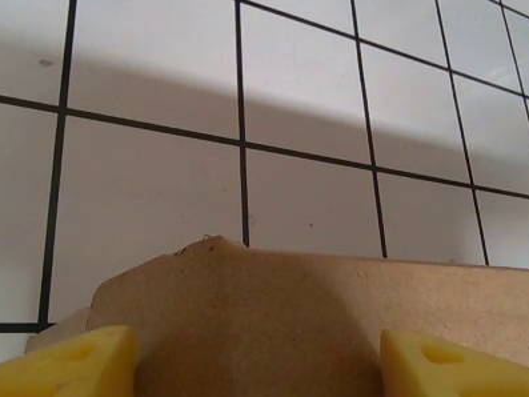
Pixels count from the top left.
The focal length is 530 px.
Q1. whats the distance gripper tips -> the cardboard seen at column 257, row 380
Use mm. Reply in plain English.
A1. 11 millimetres in a straight line.

